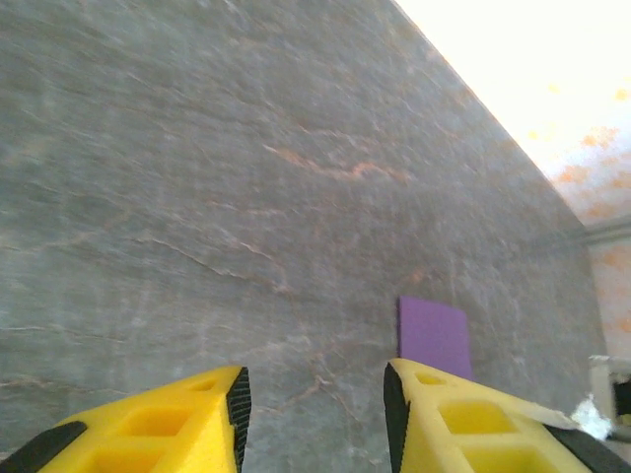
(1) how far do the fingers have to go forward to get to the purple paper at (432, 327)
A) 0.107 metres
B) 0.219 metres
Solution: B
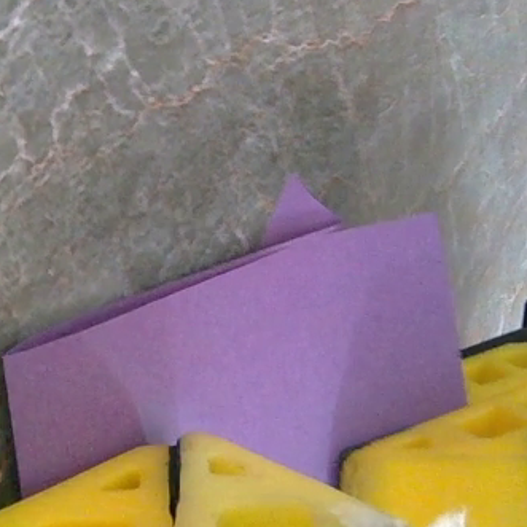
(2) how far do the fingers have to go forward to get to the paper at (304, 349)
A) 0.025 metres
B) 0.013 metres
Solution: A
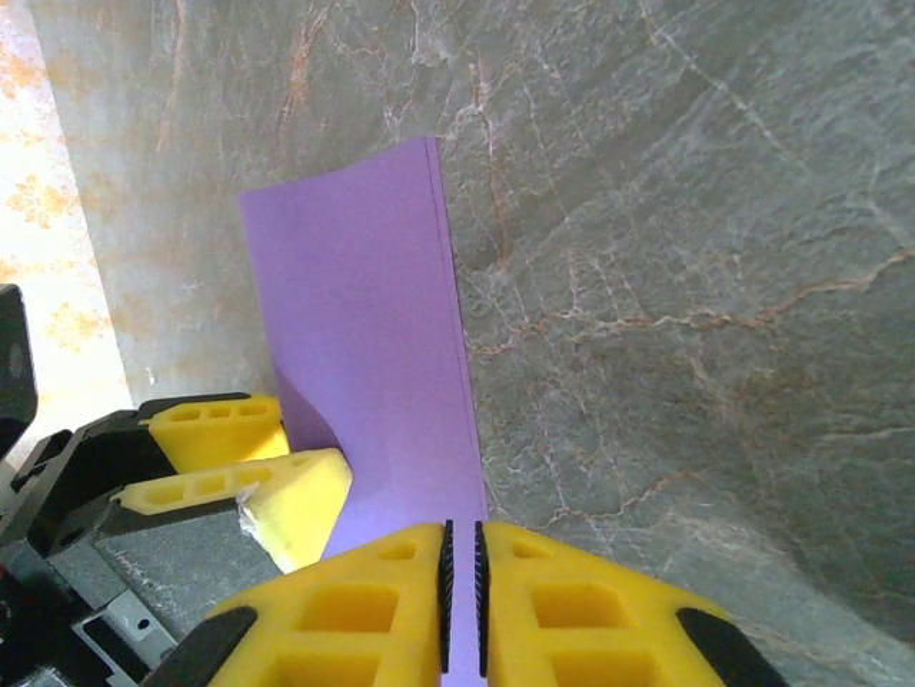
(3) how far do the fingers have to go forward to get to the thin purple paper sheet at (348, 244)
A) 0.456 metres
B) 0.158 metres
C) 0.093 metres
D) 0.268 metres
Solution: C
